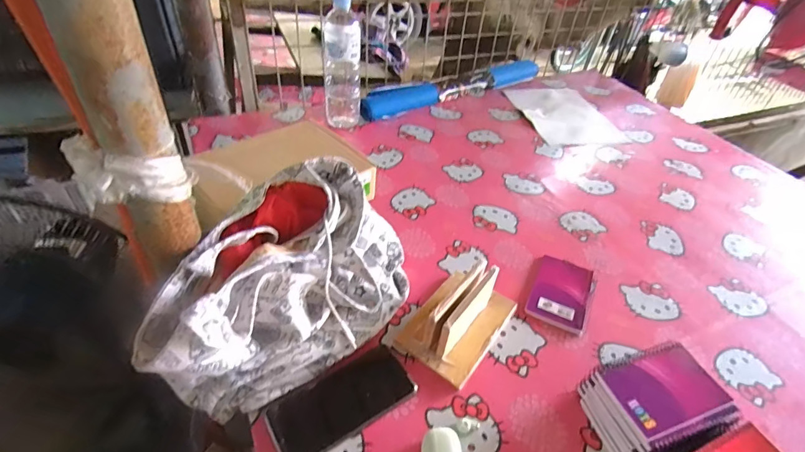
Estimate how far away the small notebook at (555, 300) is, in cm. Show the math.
Opposite edges: (527, 283), (590, 304)
True span ≈ 10.1 cm
Span in pixels = √((590 − 527)² + (304 − 283)²) = 66 px
Focal length ≈ 420 px
Depth = focal length × true span ÷ span in pixels = 420 × 10.1 ÷ 66 = 64.3 cm
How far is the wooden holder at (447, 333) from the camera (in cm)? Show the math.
Opposite edges: (495, 265), (424, 365)
True span ≈ 16.2 cm
Span in pixels = √((495 − 424)² + (365 − 265)²) = 123 px
Depth = focal length × true span ÷ span in pixels = 420 × 16.2 ÷ 123 = 55.3 cm
